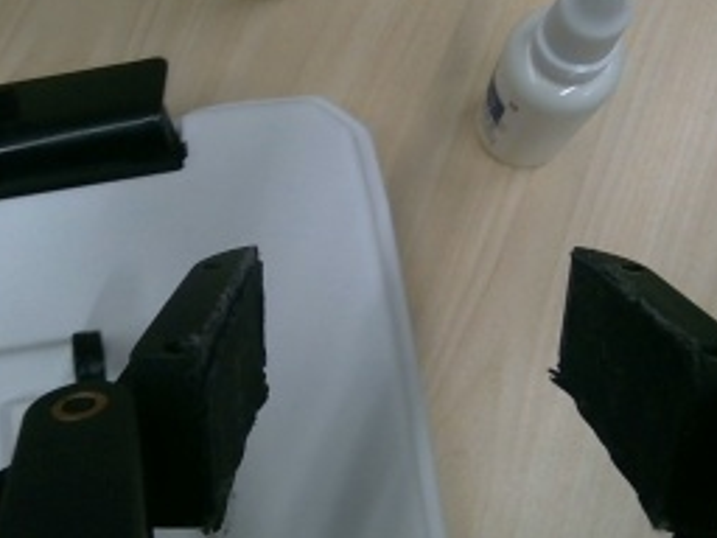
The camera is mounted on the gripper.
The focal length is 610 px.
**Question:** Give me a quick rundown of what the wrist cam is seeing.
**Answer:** The camera looks down at a light wood-grain surface between two dark, worn gripper fingers. A pale, flat object with a rounded corner and black parts takes up much of the left side. A small white bottle stands toward the top right.

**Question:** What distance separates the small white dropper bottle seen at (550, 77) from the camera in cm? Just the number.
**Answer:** 14.7

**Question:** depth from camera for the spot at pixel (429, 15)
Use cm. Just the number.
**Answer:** 20.9

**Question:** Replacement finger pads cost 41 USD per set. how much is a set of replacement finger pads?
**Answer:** A set costs 41 USD.

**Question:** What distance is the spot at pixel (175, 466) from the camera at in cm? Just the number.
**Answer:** 7.4

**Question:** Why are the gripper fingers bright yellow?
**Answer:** They aren't, they're black.

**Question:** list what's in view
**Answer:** white bottle, pale flat object with black parts, wood-grain surface, gripper fingers

